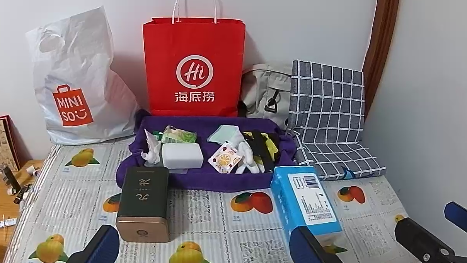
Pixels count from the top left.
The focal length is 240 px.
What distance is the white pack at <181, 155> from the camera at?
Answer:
approximately 0.484 m
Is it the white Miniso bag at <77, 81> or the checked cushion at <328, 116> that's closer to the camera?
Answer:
the white Miniso bag
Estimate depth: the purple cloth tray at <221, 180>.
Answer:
approximately 0.454 m
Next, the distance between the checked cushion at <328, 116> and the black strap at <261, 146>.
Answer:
approximately 0.226 m
